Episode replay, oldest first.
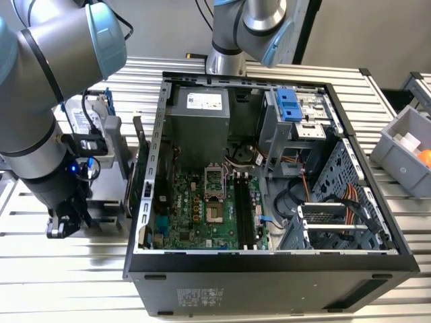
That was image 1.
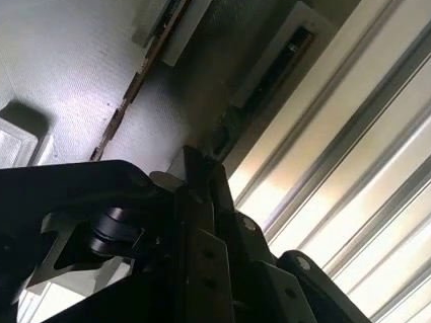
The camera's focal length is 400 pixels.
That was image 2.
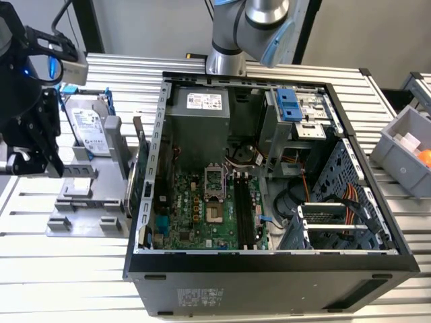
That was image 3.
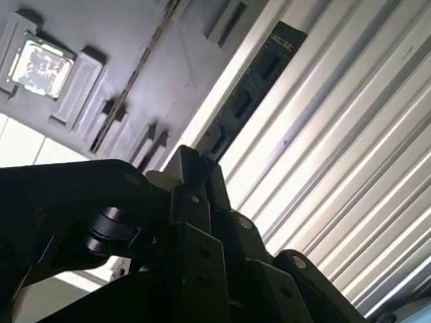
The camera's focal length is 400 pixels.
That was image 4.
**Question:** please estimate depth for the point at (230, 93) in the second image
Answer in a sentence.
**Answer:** The distance from the camera to the point at (230, 93) in the second image is 15.2 cm.

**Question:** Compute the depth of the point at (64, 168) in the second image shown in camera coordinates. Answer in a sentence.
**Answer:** The point at (64, 168) in the second image shown sits 10.0 cm from the camera.

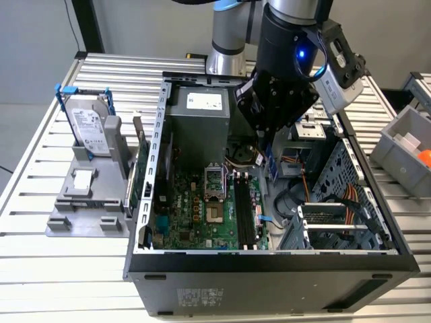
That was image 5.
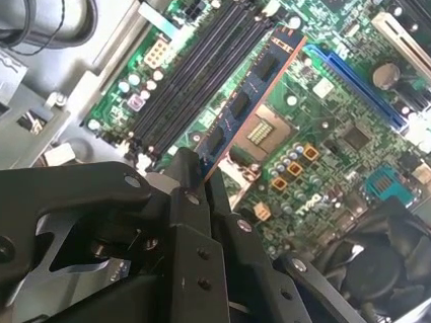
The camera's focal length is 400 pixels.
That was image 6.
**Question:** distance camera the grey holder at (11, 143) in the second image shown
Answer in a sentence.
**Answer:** The camera sees the grey holder at (11, 143) in the second image shown at a depth of 14.1 cm.

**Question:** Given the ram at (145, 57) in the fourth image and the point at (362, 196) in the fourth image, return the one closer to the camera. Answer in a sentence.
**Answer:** In the depth comparison of the ram at (145, 57) in the fourth image and the point at (362, 196) in the fourth image, the closer one is the ram at (145, 57) in the fourth image.

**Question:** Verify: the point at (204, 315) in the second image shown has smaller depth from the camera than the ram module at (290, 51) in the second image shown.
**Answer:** Yes

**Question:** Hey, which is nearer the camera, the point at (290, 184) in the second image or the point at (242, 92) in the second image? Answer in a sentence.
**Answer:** Measured from the camera, the closer of the point at (290, 184) in the second image and the point at (242, 92) in the second image is the point at (242, 92) in the second image.

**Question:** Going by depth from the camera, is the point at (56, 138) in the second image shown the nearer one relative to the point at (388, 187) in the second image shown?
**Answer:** Yes

